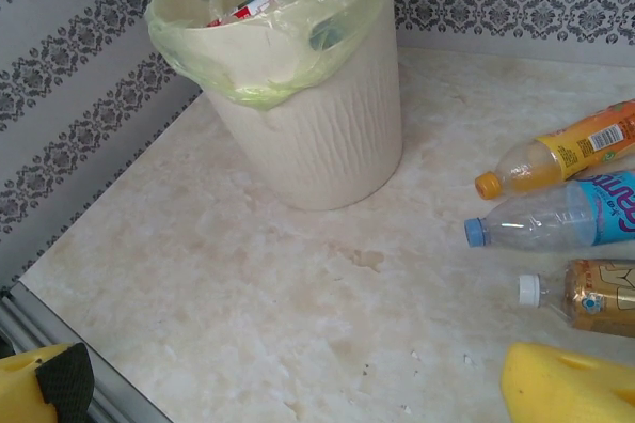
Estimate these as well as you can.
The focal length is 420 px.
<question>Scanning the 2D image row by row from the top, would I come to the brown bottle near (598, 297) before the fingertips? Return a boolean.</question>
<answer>True</answer>
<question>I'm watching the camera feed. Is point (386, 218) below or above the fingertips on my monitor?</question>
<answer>Above</answer>
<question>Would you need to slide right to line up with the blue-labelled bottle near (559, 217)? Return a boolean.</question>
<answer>True</answer>
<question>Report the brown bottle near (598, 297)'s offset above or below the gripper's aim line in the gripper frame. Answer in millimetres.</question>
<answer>Down 156 millimetres</answer>
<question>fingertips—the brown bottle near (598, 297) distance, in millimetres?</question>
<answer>Approximately 378 millimetres</answer>
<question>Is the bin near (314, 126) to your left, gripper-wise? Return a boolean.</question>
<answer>False</answer>
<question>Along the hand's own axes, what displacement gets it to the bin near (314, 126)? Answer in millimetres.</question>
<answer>Right 23 millimetres; down 49 millimetres; forward 378 millimetres</answer>
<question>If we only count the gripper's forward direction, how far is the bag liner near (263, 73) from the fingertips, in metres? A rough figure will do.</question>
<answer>Approximately 0.34 metres</answer>
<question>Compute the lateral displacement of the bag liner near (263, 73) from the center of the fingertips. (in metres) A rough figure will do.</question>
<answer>Left 0.03 metres</answer>
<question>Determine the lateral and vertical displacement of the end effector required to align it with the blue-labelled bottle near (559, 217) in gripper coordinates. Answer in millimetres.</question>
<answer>Right 269 millimetres; down 121 millimetres</answer>
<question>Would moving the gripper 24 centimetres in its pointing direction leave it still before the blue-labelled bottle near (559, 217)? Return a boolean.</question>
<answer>True</answer>
